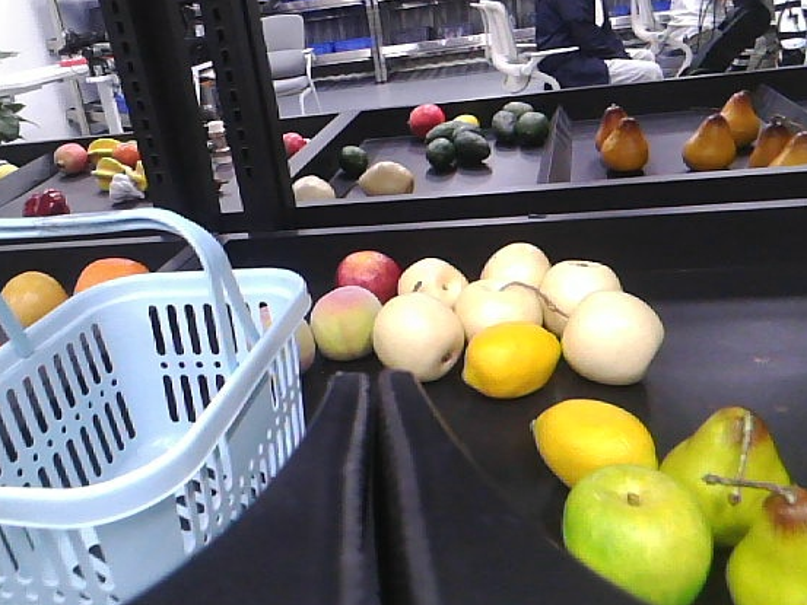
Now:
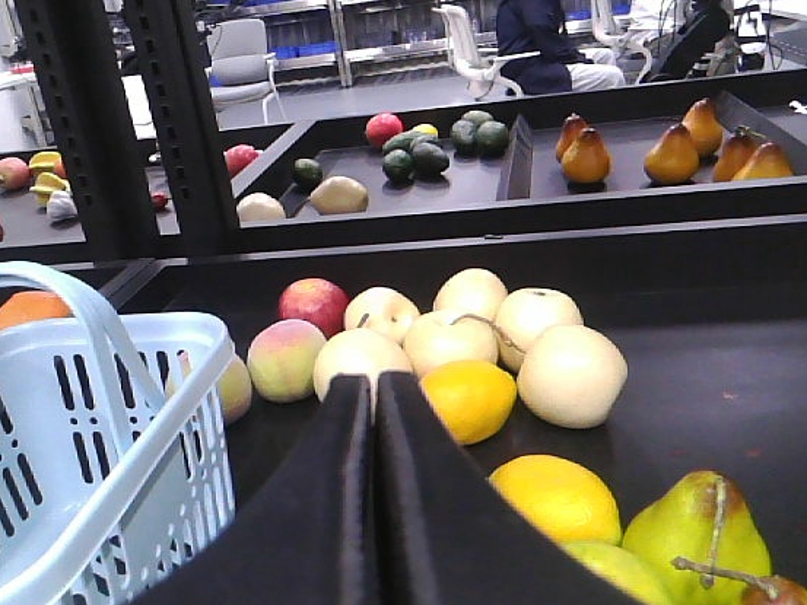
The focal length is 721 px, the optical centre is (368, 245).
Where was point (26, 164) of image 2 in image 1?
[85, 149]
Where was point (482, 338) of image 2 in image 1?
[528, 303]
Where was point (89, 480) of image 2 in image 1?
[176, 419]
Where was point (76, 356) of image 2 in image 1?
[169, 306]
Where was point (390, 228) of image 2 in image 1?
[437, 208]
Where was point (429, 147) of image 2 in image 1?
[472, 136]
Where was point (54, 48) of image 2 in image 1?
[133, 37]
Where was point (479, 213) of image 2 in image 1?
[522, 195]
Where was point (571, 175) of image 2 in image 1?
[610, 163]
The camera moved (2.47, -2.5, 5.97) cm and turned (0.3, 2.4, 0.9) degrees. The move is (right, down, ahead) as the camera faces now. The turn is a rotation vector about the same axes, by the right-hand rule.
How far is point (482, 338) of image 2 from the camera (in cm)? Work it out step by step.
Same point in image 1: (528, 303)
Lens distortion: small
Without the rotation = (528, 303) rotated by (-0.3, -2.4, -0.9) degrees = (498, 304)
Shift in y = 304 - 338 = -34 px
Pixels from centre = 304 - 245 = 59 px
Depth = (focal length * move down - pixels from centre * move ahead) / shift = (721 * (-2.5) - 59 * 5.97) / (-34) = (-1802.5 - 352.23) / (-34) = -2154.73 / (-34) = 63.4 cm
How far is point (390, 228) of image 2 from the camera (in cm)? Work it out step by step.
Same point in image 1: (437, 208)
Lens distortion: small
Without the rotation = (437, 208) rotated by (-0.3, -2.4, -0.9) degrees = (406, 211)
Shift in y = 211 - 228 = -17 px
Pixels from centre = 211 - 245 = -34 px
Depth = (focal length * move down - pixels from centre * move ahead) / shift = (721 * (-2.5) - (-34) * 5.97) / (-17) = (-1802.5 - (-202.98)) / (-17) = -1599.52 / (-17) = 94.1 cm
